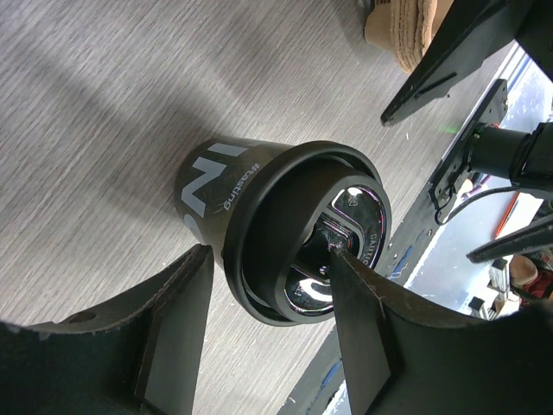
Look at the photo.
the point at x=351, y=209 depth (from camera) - 0.147m
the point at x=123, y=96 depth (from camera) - 0.173m
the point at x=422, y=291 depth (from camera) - 0.552m
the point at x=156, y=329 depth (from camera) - 0.078m
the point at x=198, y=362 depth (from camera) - 0.121m
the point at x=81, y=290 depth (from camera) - 0.192m
